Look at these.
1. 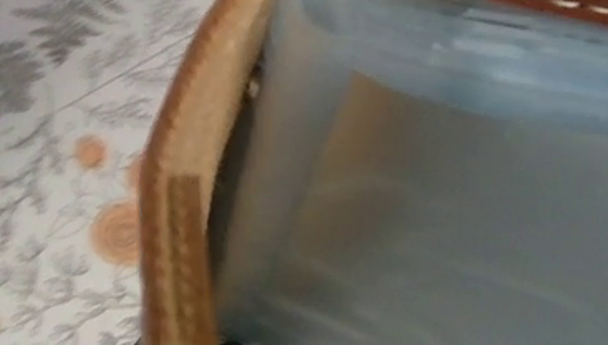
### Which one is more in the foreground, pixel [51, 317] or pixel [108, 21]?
Pixel [51, 317].

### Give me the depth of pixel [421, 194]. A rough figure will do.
9 centimeters.

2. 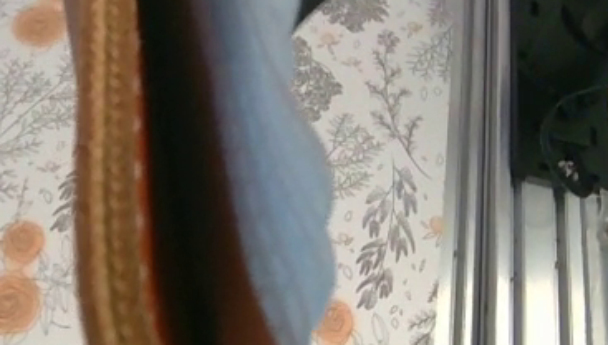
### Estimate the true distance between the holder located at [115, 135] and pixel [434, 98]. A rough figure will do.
52 centimeters.

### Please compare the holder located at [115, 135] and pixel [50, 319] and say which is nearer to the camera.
The holder located at [115, 135].

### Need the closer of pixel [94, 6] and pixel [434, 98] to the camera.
Pixel [94, 6].

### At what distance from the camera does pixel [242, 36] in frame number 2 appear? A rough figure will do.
7 centimeters.

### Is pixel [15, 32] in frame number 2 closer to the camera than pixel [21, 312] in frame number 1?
No.

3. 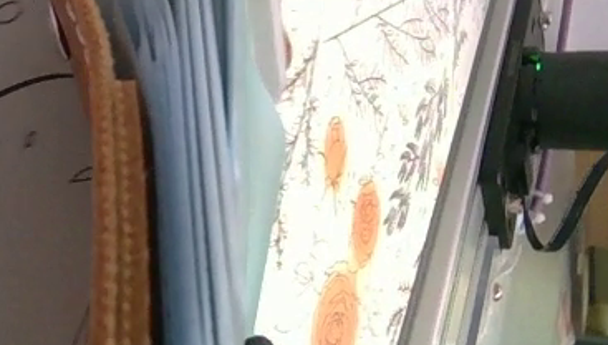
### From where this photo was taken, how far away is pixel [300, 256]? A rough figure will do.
20 centimeters.

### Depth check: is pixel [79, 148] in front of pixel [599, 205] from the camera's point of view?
Yes.

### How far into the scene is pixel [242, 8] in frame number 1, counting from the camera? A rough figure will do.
8 centimeters.

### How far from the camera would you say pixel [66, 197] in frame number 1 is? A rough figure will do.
41 centimeters.

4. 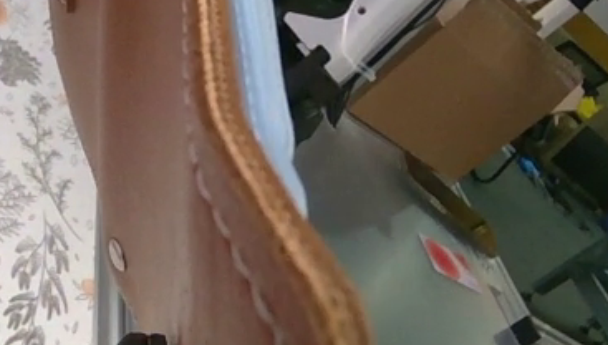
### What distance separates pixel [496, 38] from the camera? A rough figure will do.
94 centimeters.

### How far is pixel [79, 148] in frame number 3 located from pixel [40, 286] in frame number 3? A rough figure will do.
2 centimeters.

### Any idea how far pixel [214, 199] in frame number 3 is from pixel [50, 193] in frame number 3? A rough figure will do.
5 centimeters.

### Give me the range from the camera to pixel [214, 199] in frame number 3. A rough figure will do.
7 centimeters.

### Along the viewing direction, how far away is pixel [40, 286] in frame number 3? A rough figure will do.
11 centimeters.

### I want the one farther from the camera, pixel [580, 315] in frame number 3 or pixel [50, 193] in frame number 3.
Pixel [580, 315] in frame number 3.

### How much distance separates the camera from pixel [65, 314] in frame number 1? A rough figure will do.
38 centimeters.

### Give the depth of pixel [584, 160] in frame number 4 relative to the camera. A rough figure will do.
563 centimeters.

